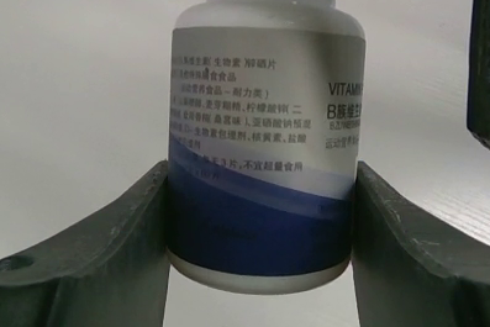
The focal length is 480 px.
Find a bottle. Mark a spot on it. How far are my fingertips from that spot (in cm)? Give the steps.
Where the fingertips would meet: pixel (264, 173), depth ≈ 14.9 cm
Bottle: pixel (268, 62), depth ≈ 10.9 cm
Ahead = object depth − fingertip depth = 10.9 − 14.9 = -4.0 cm
Right of the fingertips ≈ 0.1 cm
Down from the fingertips ≈ -3.0 cm
Straight-line distance = √(ahead² + right² + down²) = √((-4.0)² + 0.1² + (-3.0)²) = 5.0 cm
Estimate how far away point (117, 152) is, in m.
0.41
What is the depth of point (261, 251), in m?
0.11
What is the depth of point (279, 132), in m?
0.11
